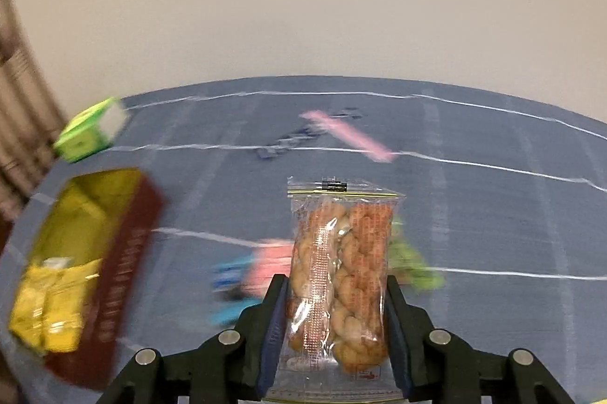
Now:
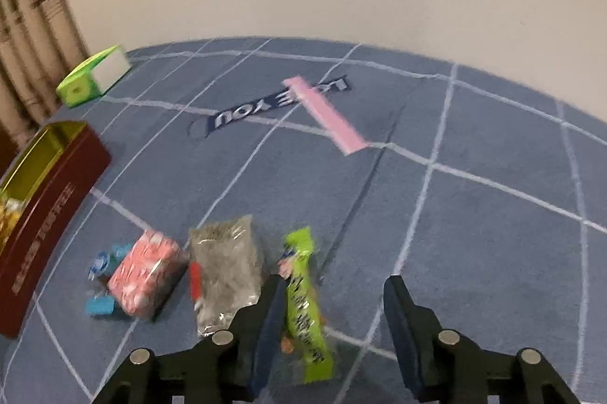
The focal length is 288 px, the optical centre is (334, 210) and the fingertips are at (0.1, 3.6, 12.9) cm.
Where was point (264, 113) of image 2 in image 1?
[305, 142]
